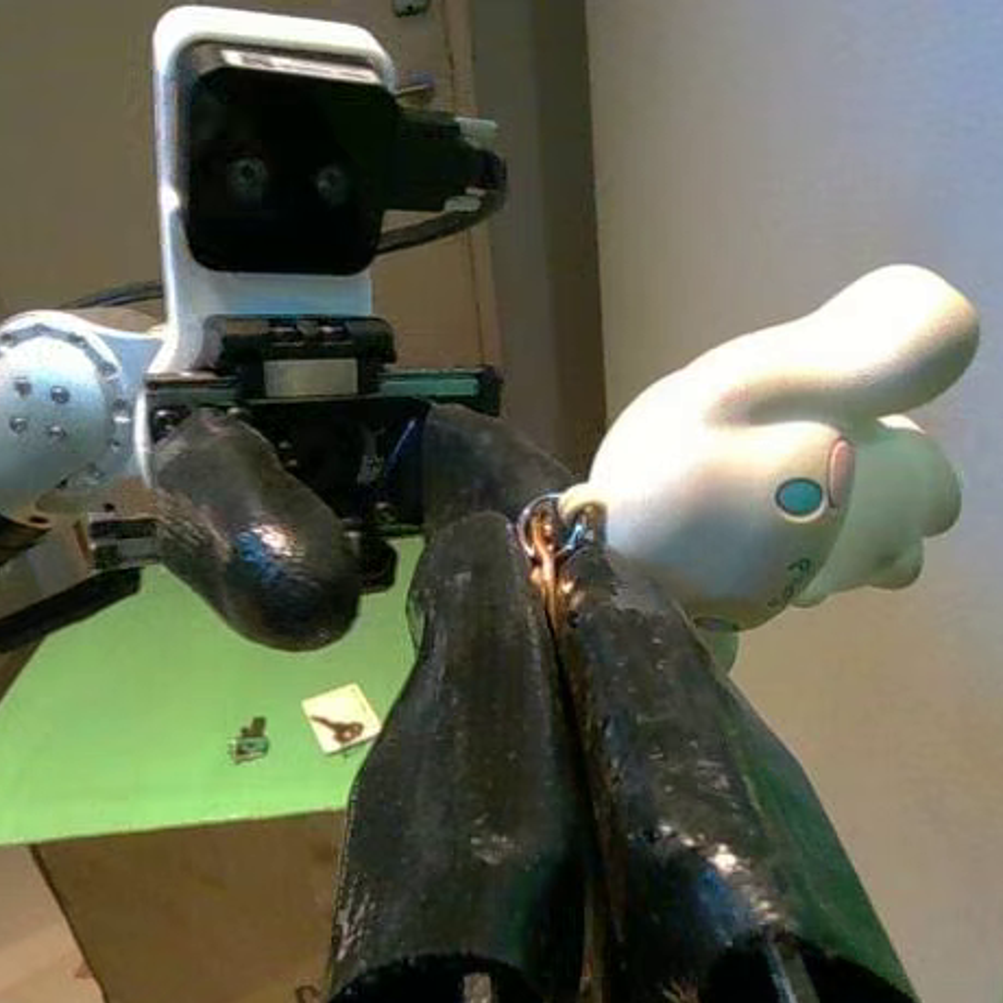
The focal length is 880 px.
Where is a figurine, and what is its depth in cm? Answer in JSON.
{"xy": [775, 472], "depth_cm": 10.0}
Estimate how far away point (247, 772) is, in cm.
71.8
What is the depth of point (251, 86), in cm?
15.7
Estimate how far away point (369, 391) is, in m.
0.175
